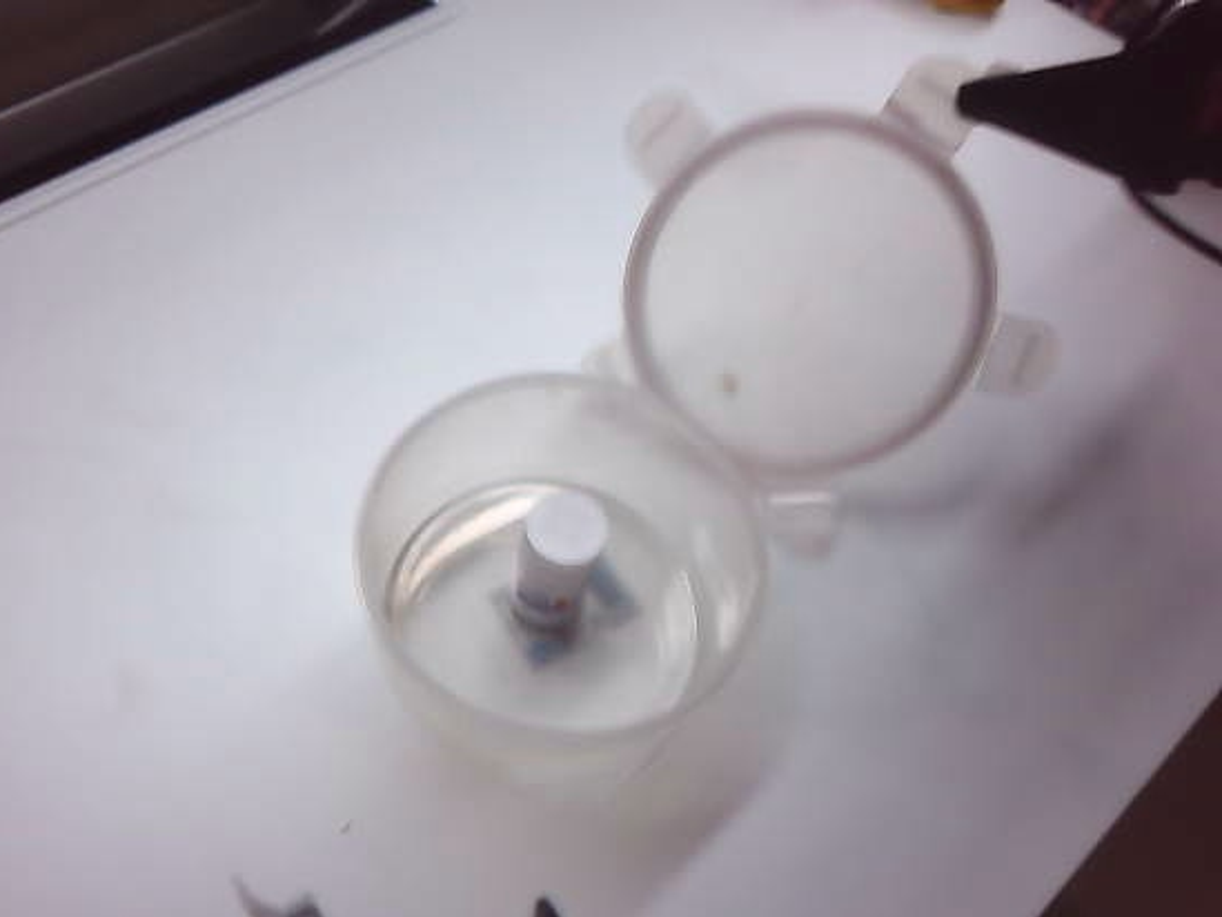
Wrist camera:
the lid at pixel (809, 288) real width	14.2cm
the lid at pixel (809, 288) depth (from camera)	41.2cm
